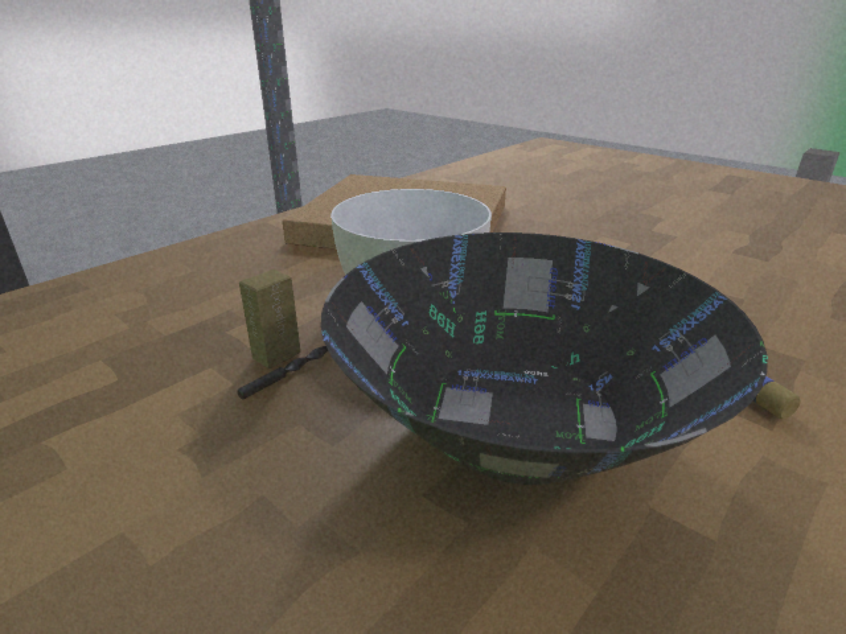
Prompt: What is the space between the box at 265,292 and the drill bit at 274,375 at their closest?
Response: 8 millimeters

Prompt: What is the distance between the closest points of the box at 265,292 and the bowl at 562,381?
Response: 47 millimeters

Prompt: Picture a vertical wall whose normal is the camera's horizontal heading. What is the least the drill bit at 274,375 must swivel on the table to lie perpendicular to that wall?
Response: 41 degrees

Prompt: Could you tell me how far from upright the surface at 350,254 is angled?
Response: 7 degrees

